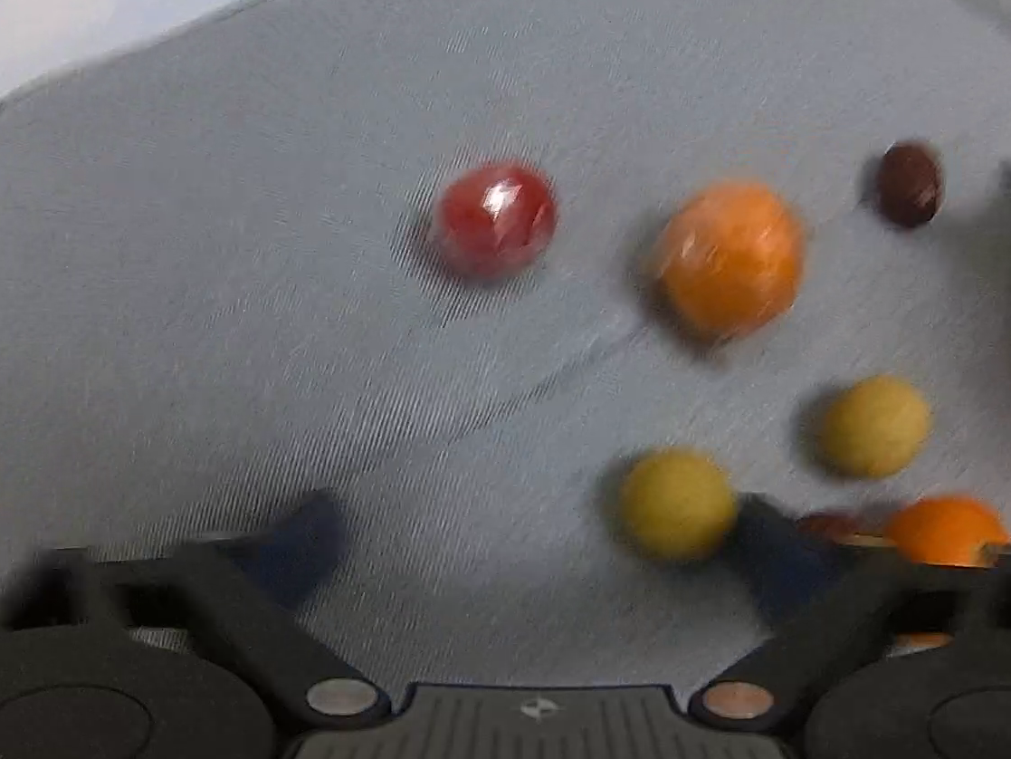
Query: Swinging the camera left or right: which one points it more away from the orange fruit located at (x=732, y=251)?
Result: left
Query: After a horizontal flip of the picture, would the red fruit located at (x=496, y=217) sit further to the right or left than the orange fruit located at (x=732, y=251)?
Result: right
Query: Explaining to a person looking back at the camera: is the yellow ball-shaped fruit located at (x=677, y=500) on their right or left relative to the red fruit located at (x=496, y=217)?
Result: left
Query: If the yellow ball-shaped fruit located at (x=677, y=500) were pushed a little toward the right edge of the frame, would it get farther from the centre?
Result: yes
